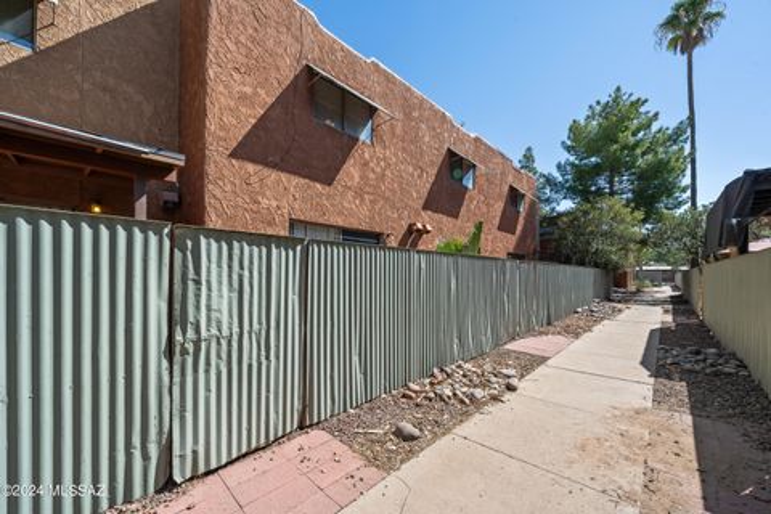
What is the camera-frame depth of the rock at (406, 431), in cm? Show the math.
Edge pixels: (396, 423), (420, 438)
Real size across the line of sight ≈ 30.5 cm
Size in the image = sqrt((420 - 396)^2 + (438 - 423)^2) = 28 px
Focal length ≈ 350 px
Distance from the camera = focal length * real size / size in the image = 350 * 30.5 / 28 = 381.2 cm
